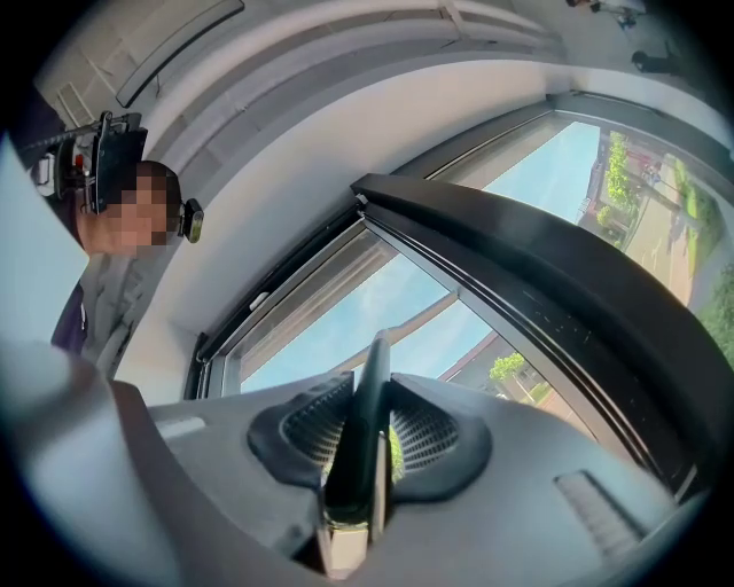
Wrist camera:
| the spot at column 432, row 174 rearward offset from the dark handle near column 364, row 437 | 0.408 m |
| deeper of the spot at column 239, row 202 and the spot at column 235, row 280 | the spot at column 235, row 280 |
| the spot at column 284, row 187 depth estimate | 0.417 m |
